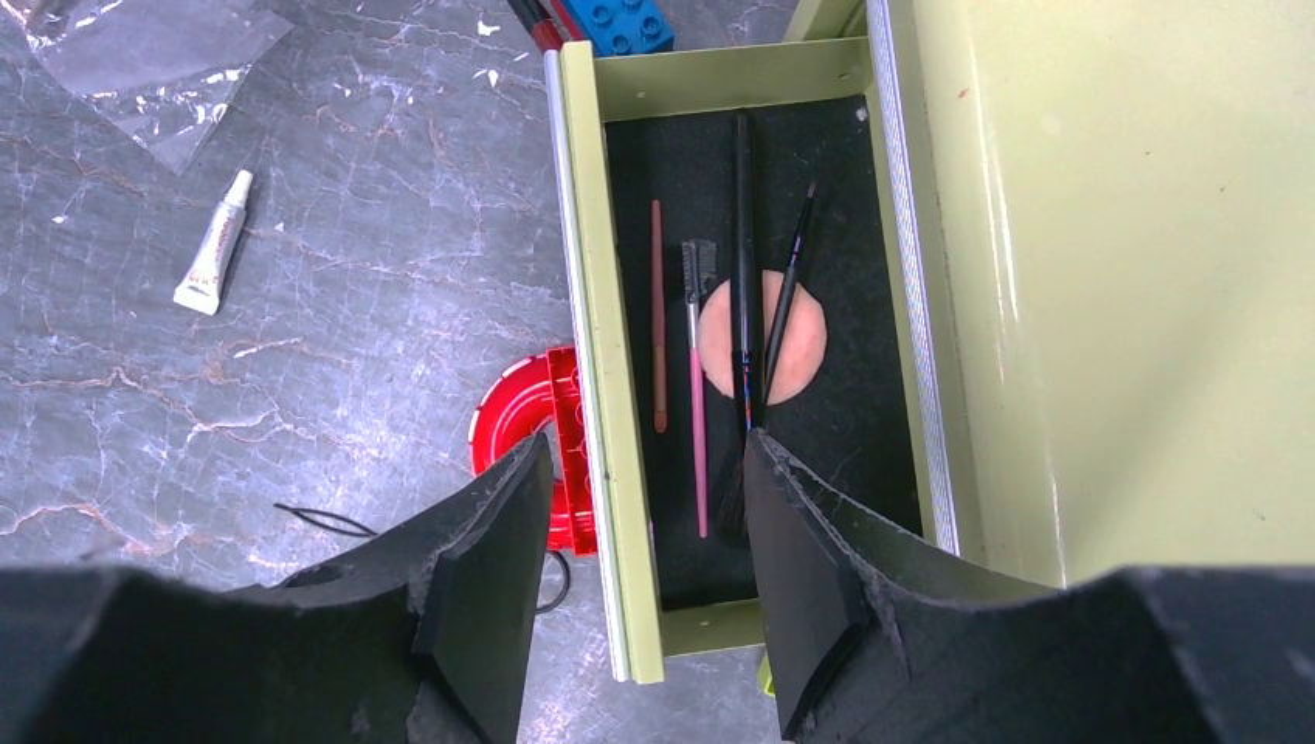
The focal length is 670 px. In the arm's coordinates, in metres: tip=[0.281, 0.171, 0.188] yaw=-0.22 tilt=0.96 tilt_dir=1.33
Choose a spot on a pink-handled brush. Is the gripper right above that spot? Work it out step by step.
Pink-handled brush: pixel (697, 251)
Where the gripper would land: (641, 437)
Error right in the image ≈ 0.026 m
Error up in the image ≈ 0.084 m
Image right, in the arm's axes = (cos(yaw), sin(yaw)) = (cos(-0.22), sin(-0.22)) = (0.976, -0.218)
Image up, in the arm's axes = (-sin(yaw), cos(yaw)) = (0.218, 0.976)
Move = error right × image right + error up × image up = 0.026 × (0.976, -0.218) + 0.084 × (0.218, 0.976) = (0.044, 0.076) m
Target = tip + move = (0.281, 0.171) + (0.044, 0.076) = (0.325, 0.247) m
Distance to move = √(0.044² + 0.076²) = 0.088 m
Lined up (within 0.02 m)? 0.088 ≥ 0.02, so no
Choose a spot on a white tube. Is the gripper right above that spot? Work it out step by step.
White tube: pixel (199, 290)
Where the gripper would land: (641, 437)
Error right in the image ≈ -0.212 m
Error up in the image ≈ 0.069 m
Image right, in the arm's axes = (cos(yaw), sin(yaw)) = (cos(-0.22), sin(-0.22)) = (0.976, -0.218)
Image up, in the arm's axes = (-sin(yaw), cos(yaw)) = (0.218, 0.976)
Move = error right × image right + error up × image up = -0.212 × (0.976, -0.218) + 0.069 × (0.218, 0.976) = (-0.192, 0.114) m
Target = tip + move = (0.281, 0.171) + (-0.192, 0.114) = (0.089, 0.285) m
Distance to move = √((-0.192)² + 0.114²) = 0.223 m
Lined up (within 0.02 m)? 0.223 ≥ 0.02, so no
